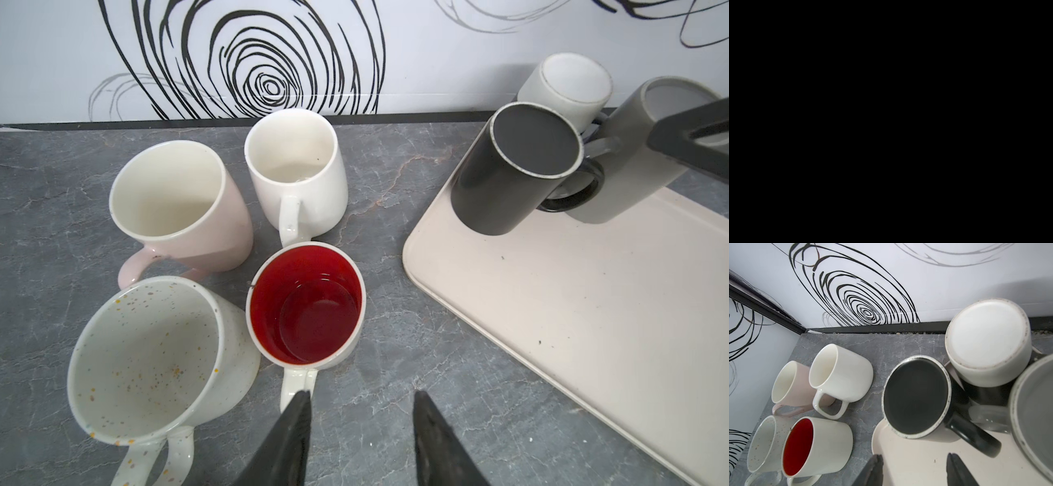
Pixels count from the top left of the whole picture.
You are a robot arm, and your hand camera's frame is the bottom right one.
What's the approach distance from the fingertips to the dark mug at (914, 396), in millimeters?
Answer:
69 millimeters
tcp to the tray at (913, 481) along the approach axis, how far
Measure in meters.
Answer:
0.073 meters
